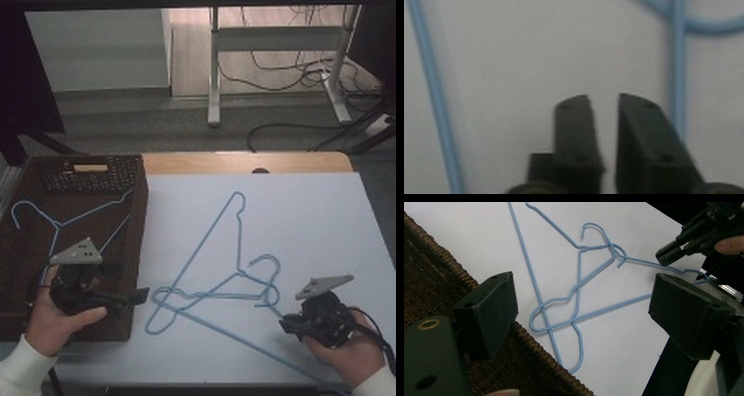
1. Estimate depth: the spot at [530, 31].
0.158m.
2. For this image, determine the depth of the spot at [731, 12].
0.149m.
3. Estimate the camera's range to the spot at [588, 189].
0.075m.
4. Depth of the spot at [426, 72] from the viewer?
0.159m.
